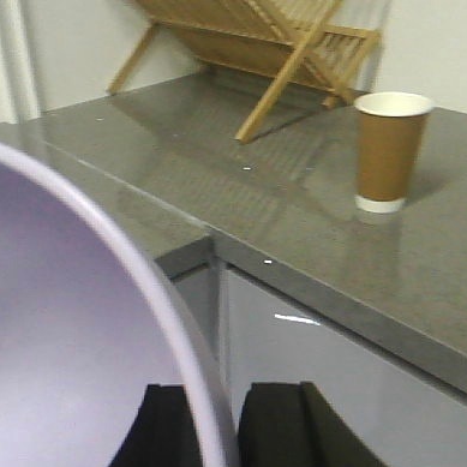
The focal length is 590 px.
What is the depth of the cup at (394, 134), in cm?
75.9
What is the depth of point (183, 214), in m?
0.79
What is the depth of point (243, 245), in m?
0.72
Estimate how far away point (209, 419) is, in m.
0.09
